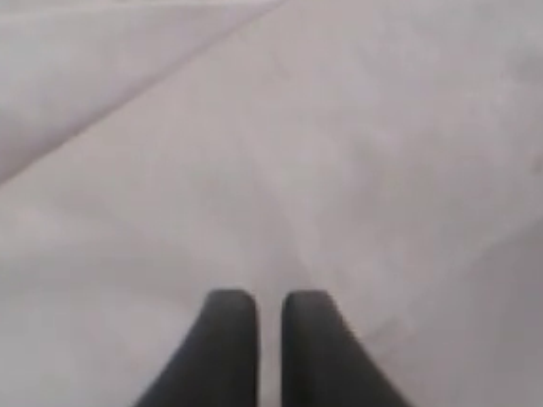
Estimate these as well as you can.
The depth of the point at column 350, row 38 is 218 millimeters.
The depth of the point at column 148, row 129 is 207 millimeters.
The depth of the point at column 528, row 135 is 231 millimeters.
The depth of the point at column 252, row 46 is 214 millimeters.
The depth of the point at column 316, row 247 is 220 millimeters.
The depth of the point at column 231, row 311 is 122 millimeters.
